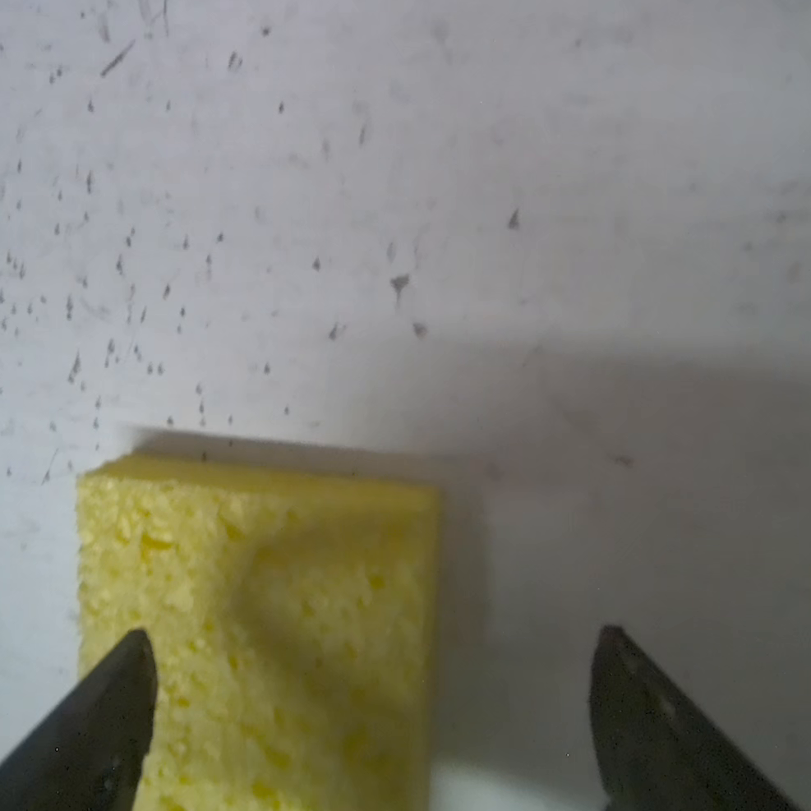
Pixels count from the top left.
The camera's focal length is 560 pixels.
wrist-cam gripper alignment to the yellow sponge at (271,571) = left by 1.9 cm and up by 0.3 cm
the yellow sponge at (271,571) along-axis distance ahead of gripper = 1.4 cm
